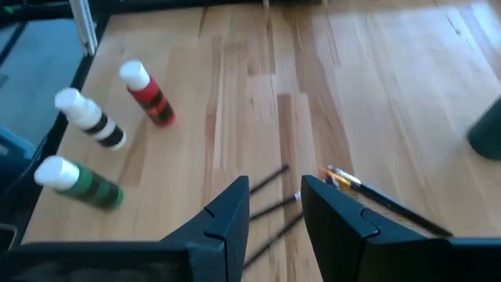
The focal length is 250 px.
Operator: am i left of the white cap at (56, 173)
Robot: no
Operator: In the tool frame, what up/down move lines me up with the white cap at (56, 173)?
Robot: down 5.2 centimetres
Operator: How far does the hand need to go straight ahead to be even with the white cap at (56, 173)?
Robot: 10.6 centimetres
